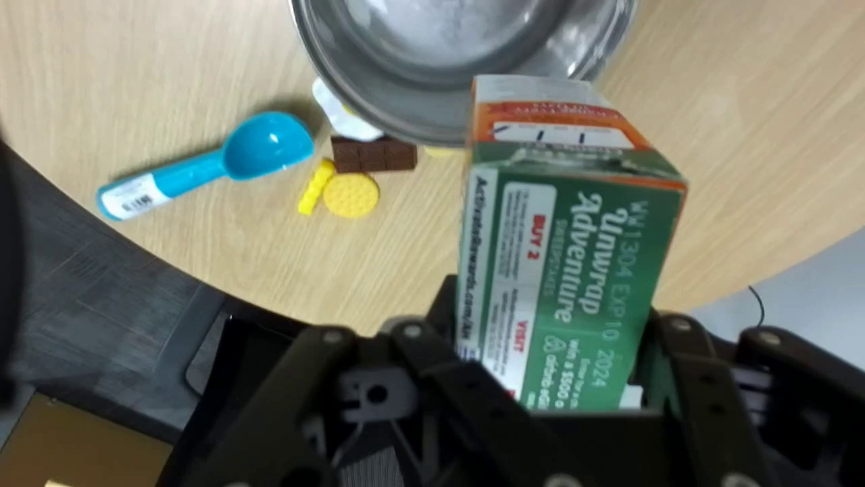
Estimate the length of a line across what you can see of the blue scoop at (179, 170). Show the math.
Actual size ≈ 17.2 cm
Opposite edges: (96, 198), (306, 130)
Size in the image = √((306 - 96)² + (198 - 130)²) = 221 px
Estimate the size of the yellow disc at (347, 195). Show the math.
Actual size ≈ 4.7 cm
Opposite edges: (323, 195), (378, 195)
Size in the image = 378 - 323 = 55 px
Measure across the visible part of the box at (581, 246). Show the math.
Actual size ≈ 4.8 cm
Opposite edges: (461, 238), (665, 252)
Size in the image = √((665 - 461)² + (252 - 238)²) = 204 px
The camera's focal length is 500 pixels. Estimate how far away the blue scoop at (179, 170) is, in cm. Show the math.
Depth = focal length · actual size / size in the image = 500 · 17.2 / 221 = 38.9 cm
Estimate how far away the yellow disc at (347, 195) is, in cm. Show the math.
Depth = focal length · actual size / size in the image = 500 · 4.7 / 55 = 42.7 cm
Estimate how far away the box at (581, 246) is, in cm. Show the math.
Depth = focal length · actual size / size in the image = 500 · 4.8 / 204 = 11.8 cm
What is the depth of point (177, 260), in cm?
45.8
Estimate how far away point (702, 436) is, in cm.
8.1
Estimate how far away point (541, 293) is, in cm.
12.2
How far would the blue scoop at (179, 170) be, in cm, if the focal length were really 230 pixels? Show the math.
Depth = focal length · actual size / size in the image = 230 · 17.2 / 221 = 17.9 cm
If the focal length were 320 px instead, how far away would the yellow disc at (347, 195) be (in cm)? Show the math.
Depth = focal length · actual size / size in the image = 320 · 4.7 / 55 = 27.3 cm
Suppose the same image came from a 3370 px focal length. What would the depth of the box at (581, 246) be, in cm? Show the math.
Depth = focal length · actual size / size in the image = 3370 · 4.8 / 204 = 79.3 cm
